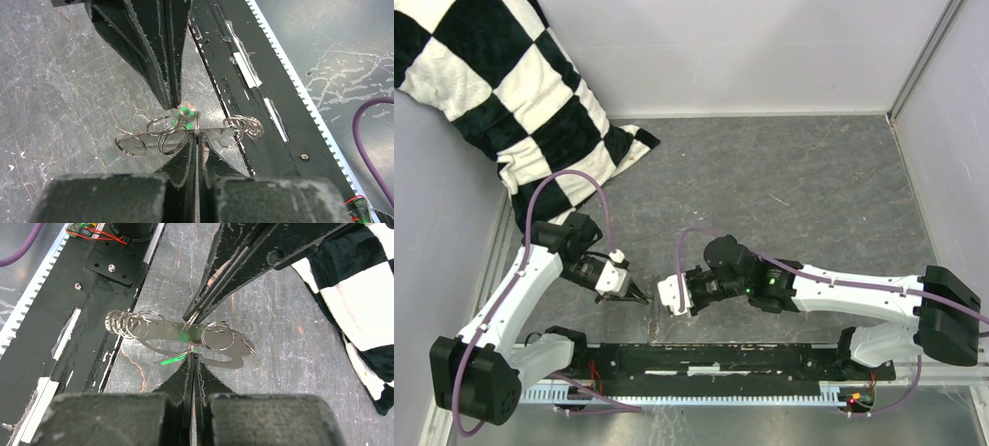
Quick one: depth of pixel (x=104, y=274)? 287 mm
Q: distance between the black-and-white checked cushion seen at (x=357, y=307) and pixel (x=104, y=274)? 486 mm
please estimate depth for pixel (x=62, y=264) 274 mm
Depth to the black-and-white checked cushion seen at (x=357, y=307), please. 413 mm
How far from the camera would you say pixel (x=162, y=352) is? 300 mm
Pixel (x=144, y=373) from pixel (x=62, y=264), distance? 189 mm
